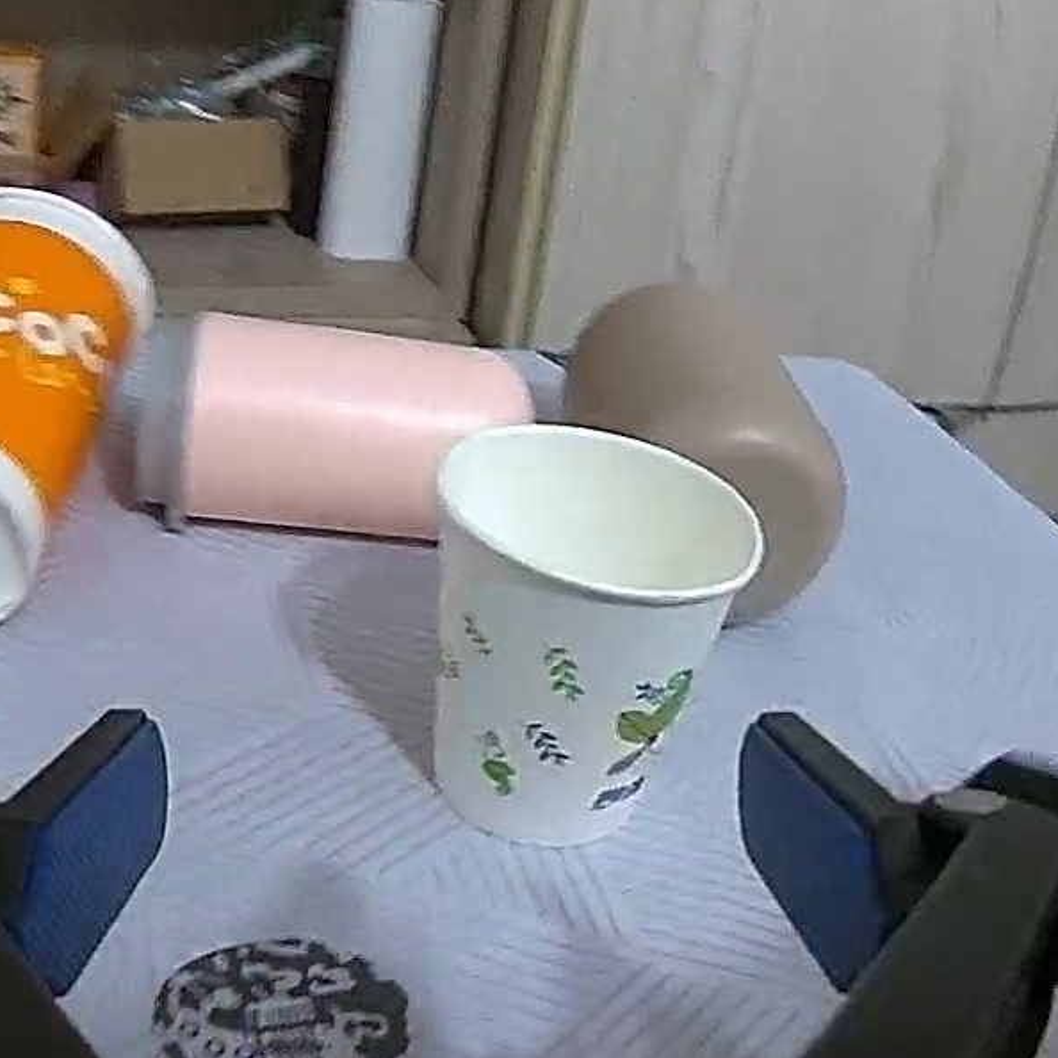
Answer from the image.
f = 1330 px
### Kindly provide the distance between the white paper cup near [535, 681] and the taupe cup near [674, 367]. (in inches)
Best guess: 5.7 inches.

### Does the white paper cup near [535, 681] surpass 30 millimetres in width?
yes

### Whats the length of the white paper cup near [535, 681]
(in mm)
Approximately 95 millimetres.

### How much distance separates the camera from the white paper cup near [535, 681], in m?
The camera is 0.273 metres from the white paper cup near [535, 681].

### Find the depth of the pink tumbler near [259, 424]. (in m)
It's about 0.379 metres away.

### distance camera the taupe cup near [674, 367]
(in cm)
It's roughly 39.1 centimetres from the lens.

